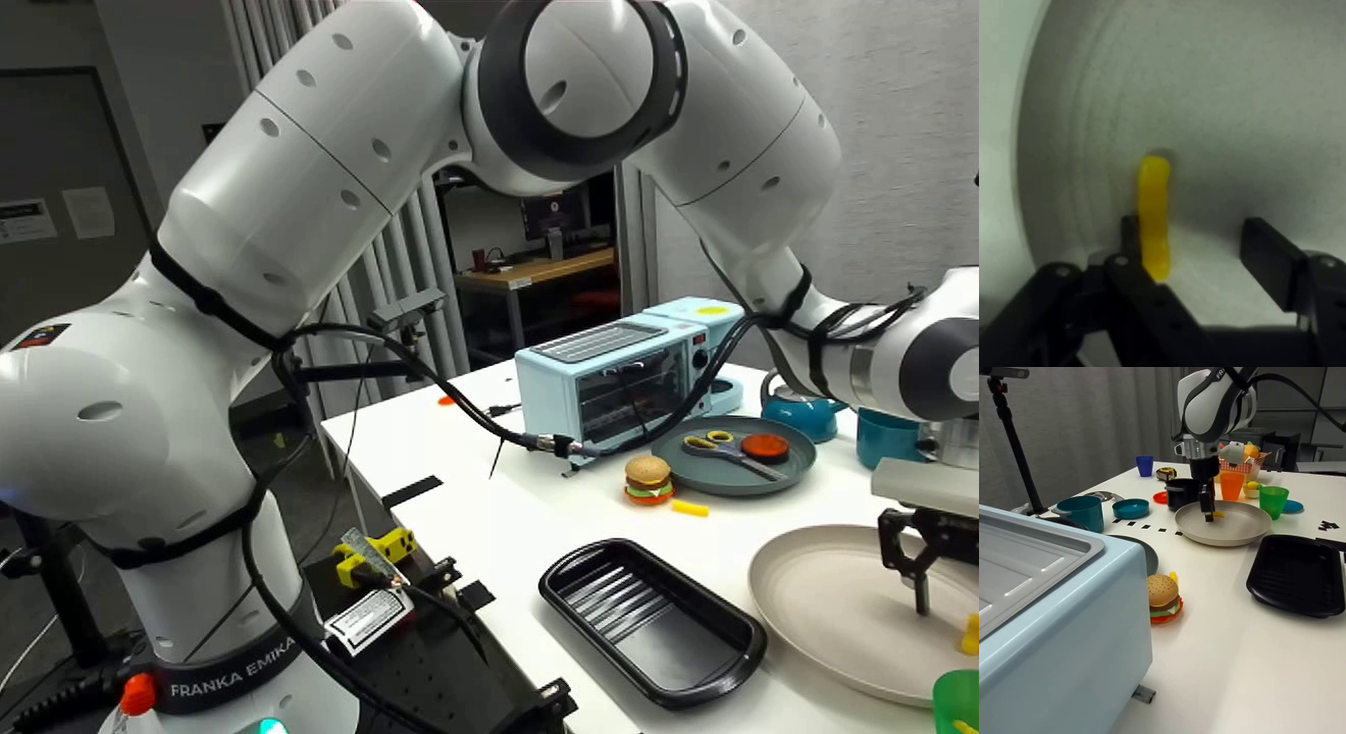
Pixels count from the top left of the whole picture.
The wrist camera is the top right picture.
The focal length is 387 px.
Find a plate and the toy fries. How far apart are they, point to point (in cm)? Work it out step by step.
Plate: pixel (1281, 105), depth ≈ 15.9 cm
Toy fries: pixel (1153, 211), depth ≈ 16.0 cm
Offset across the image ≈ 6.8 cm
Depth offset = 16.0 - 15.9 = 0.1 cm
Straight-line distance = √(offset across the image² + depth offset²) = √(6.8² + 0.1²) = 6.8 cm
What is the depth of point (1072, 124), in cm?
15.2
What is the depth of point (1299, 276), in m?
0.121
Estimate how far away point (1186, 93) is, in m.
0.158
